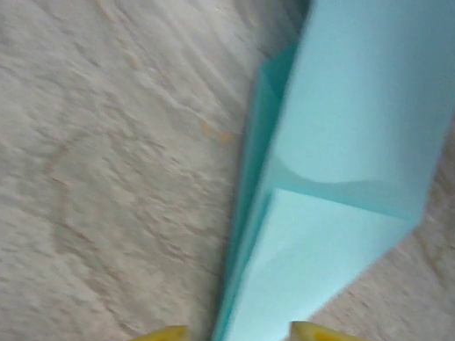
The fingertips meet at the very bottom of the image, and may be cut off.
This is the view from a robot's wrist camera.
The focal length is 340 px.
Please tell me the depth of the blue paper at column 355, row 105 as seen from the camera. I'd say 5.3 inches.
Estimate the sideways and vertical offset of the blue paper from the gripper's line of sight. Adjust 1.8 inches to the right and 2.0 inches up.
